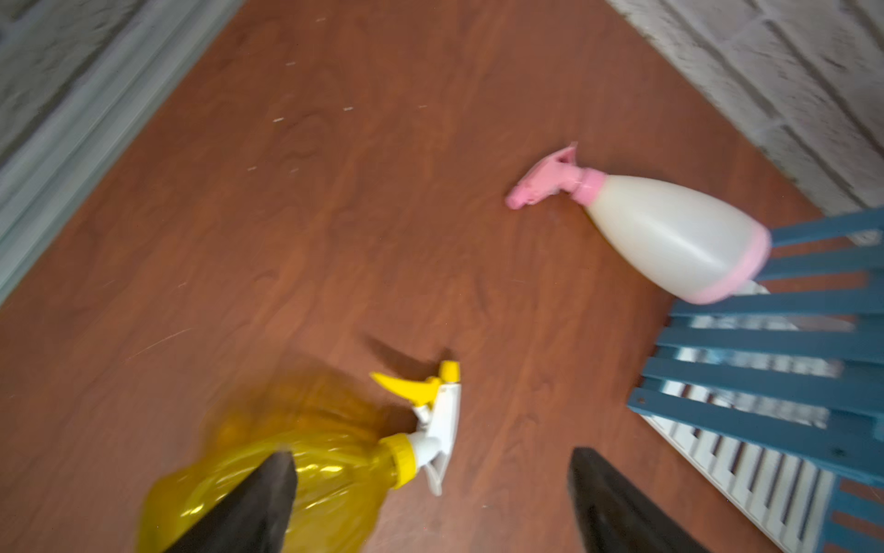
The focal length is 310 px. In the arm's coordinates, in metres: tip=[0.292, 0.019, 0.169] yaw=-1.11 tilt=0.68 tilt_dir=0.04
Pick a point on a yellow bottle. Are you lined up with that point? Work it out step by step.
Yellow bottle: pixel (348, 465)
Where the gripper would land if lowered straight down: (373, 383)
Error right in the picture ≈ -0.020 m
Error up in the picture ≈ -0.036 m
Picture right, in the arm's axes = (cos(yaw), sin(yaw)) = (cos(-1.11), sin(-1.11)) = (0.445, -0.896)
Picture up, in the arm's axes = (-sin(yaw), cos(yaw)) = (0.896, 0.445)
Move = error right × picture right + error up × picture up = -0.020 × (0.445, -0.896) + (-0.036) × (0.896, 0.445) = (-0.041, 0.002) m
Goal = tip + move = (0.292, 0.019) + (-0.041, 0.002) = (0.251, 0.021) m
Length of the move = √((-0.041)² + 0.002²) = 0.041 m
Lined up (within 0.02 m)? 0.041 ≥ 0.02, so no
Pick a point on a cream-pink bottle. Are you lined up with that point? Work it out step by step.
Cream-pink bottle: pixel (692, 243)
Where the gripper would land if lowered straight down: (373, 383)
Error right in the picture ≈ 0.254 m
Error up in the picture ≈ 0.104 m
Picture right, in the arm's axes = (cos(yaw), sin(yaw)) = (cos(-1.11), sin(-1.11)) = (0.445, -0.896)
Picture up, in the arm's axes = (-sin(yaw), cos(yaw)) = (0.896, 0.445)
Move = error right × picture right + error up × picture up = 0.254 × (0.445, -0.896) + 0.104 × (0.896, 0.445) = (0.206, -0.181) m
Goal = tip + move = (0.292, 0.019) + (0.206, -0.181) = (0.498, -0.162) m
Length of the move = √(0.206² + (-0.181)²) = 0.274 m
Lined up (within 0.02 m)? 0.274 ≥ 0.02, so no
